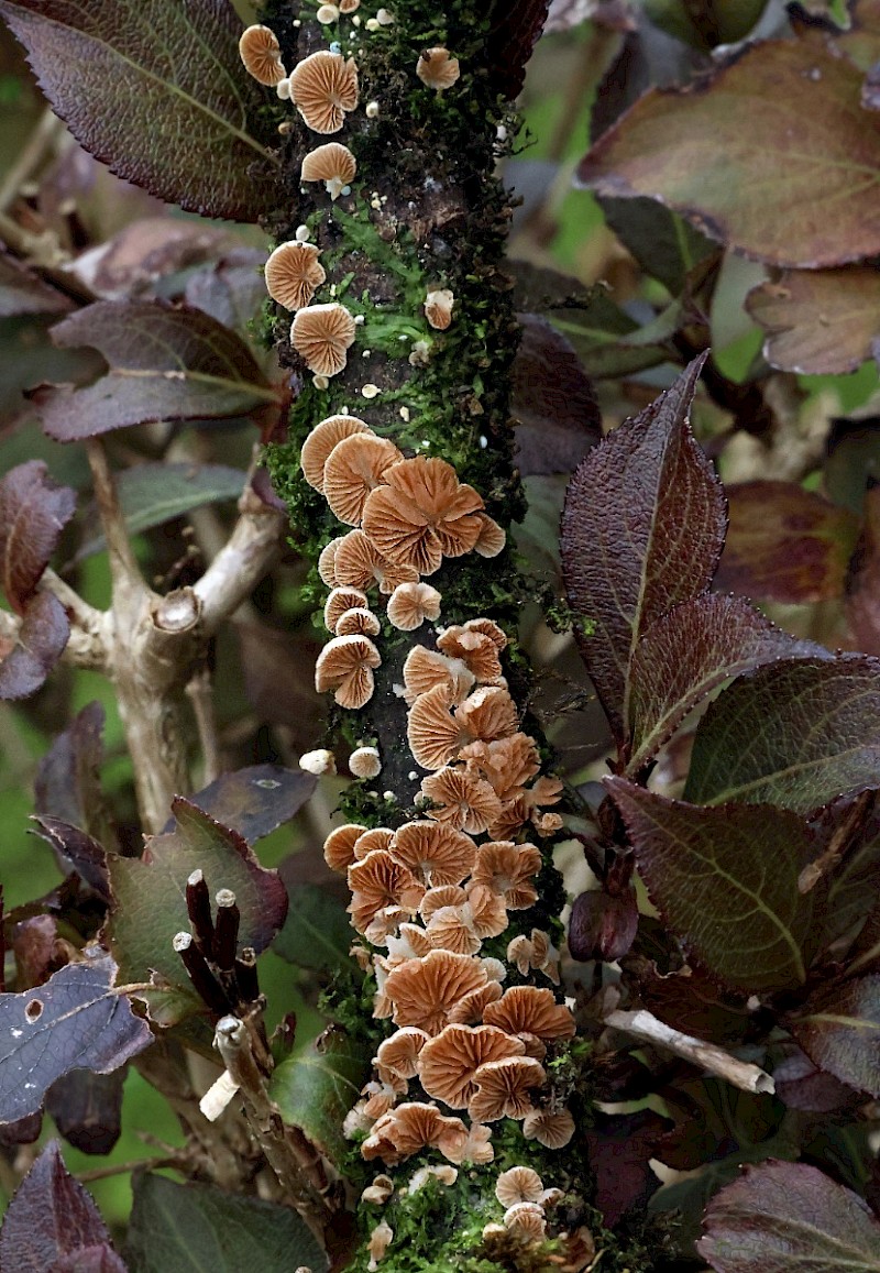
**Find the true width of the serrated leaf at 638,537. (in metres) Number only.**
0.030

**length the serrated leaf at 638,537 please
(in metres) Number only.**
0.074

**open gripper how much for the mushroom cap at 422,515? (in metres) Number only.**
0.022

**Any idea how wide the twig at 692,1051 is? (in metres) Number only.**
0.004

**Find the depth of the mushroom cap at 422,515. (in metres) Number only.**
0.337

**How far should the jaws open to grab the mushroom at 461,1061? (in metres) Number only.**
0.017

**Which one is farther, camera-wise: the mushroom at 461,1061 or the green leaf at 153,371?**
green leaf

